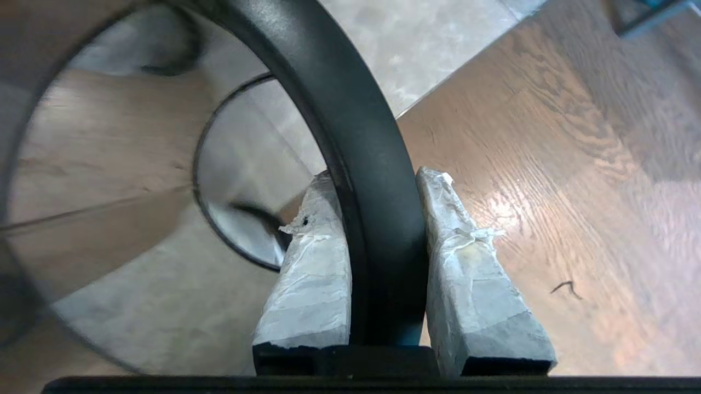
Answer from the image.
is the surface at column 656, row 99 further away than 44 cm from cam yes
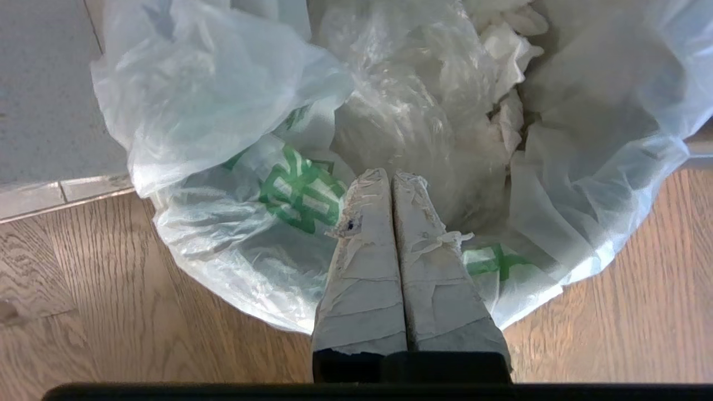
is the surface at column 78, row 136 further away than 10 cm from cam yes
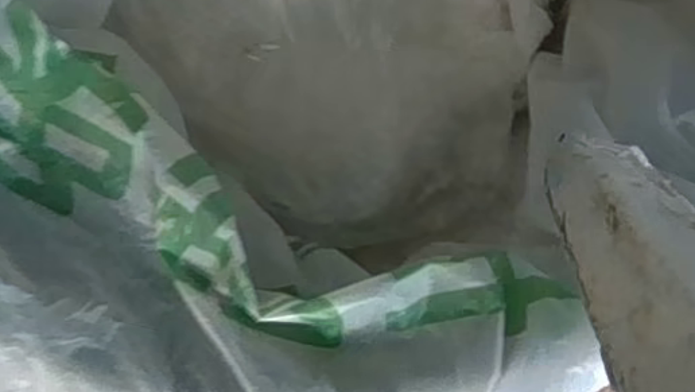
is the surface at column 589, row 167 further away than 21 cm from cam no
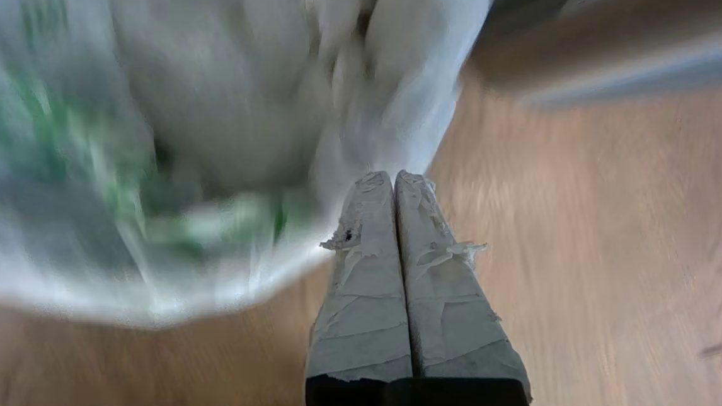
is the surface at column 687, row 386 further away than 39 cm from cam yes
